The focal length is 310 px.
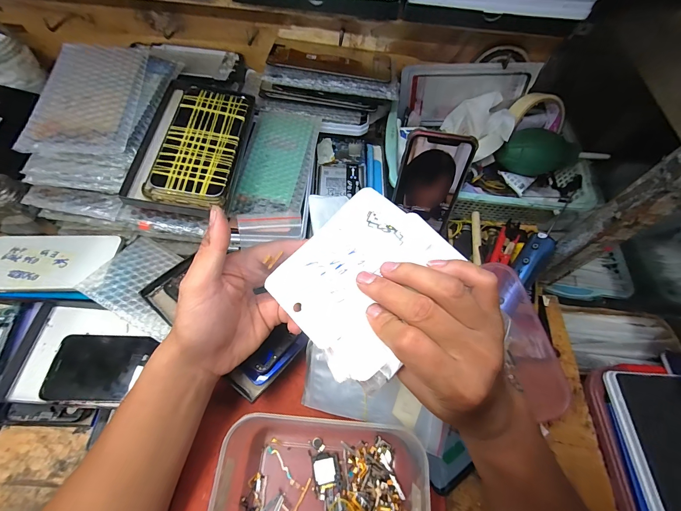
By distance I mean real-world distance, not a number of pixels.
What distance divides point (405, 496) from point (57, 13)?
683 mm

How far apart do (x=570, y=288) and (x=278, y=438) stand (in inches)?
20.32

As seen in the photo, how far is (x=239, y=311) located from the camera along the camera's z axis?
0.267m

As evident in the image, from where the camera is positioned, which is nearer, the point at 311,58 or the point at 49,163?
the point at 49,163

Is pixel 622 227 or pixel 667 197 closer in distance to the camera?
pixel 667 197

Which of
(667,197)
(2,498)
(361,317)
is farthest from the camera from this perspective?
(2,498)

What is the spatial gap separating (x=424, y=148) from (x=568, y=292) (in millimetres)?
389

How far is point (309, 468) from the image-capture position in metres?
0.302

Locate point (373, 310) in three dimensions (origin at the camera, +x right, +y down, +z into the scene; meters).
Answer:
(0.024, 0.040, 0.225)

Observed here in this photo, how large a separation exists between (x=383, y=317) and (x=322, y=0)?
31.9 cm

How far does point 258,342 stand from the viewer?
0.283m

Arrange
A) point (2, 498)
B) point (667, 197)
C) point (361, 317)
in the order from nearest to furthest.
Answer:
point (361, 317) → point (667, 197) → point (2, 498)

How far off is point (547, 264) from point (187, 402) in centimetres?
41.5

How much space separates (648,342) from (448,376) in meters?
0.457

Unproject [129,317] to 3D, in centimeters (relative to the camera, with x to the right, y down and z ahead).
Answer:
(-22.4, 6.6, 32.8)

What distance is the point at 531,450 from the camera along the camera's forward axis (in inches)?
9.30

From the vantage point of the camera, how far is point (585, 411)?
1.115 feet

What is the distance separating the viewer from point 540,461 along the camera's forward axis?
0.779ft

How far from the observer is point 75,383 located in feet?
1.011

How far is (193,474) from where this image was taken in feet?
0.972

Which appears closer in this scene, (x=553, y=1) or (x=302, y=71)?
(x=553, y=1)

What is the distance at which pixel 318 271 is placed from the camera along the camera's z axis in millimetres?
245

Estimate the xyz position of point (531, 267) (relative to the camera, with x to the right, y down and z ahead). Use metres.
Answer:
(0.225, 0.014, 0.364)
